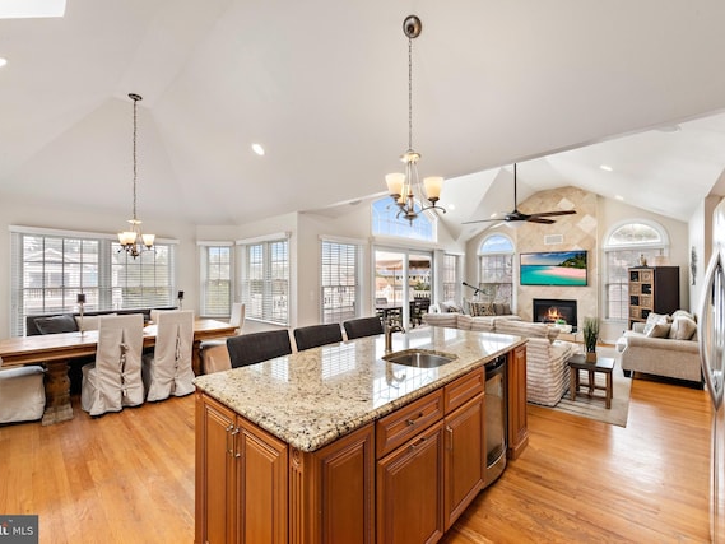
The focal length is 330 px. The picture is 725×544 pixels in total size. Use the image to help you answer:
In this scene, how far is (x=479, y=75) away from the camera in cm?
261

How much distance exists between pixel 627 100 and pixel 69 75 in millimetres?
4643

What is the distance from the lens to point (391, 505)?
1.43m

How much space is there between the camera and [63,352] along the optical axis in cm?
338

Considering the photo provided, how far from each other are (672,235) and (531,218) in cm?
372

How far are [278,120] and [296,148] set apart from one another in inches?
16.5

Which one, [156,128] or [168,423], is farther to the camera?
[156,128]

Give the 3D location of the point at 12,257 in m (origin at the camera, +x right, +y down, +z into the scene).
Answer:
(-4.94, -0.19, 4.62)

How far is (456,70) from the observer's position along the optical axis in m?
2.64

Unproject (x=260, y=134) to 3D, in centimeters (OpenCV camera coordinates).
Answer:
(-124, -167, 403)

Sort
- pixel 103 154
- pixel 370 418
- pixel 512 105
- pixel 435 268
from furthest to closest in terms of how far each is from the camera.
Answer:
1. pixel 435 268
2. pixel 103 154
3. pixel 512 105
4. pixel 370 418

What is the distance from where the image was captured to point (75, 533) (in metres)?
1.92

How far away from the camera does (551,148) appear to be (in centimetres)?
298

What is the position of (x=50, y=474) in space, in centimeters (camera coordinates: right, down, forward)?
(-235, 152, 247)

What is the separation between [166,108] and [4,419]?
380 centimetres

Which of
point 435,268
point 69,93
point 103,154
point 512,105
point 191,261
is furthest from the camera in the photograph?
point 435,268

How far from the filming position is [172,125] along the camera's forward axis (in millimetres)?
4477

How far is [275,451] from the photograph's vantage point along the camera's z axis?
4.09 feet

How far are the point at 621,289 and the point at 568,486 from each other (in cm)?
685

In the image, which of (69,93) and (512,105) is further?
(69,93)

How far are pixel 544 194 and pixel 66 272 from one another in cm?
1008

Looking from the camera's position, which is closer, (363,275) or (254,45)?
(254,45)

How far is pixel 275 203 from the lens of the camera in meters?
5.43
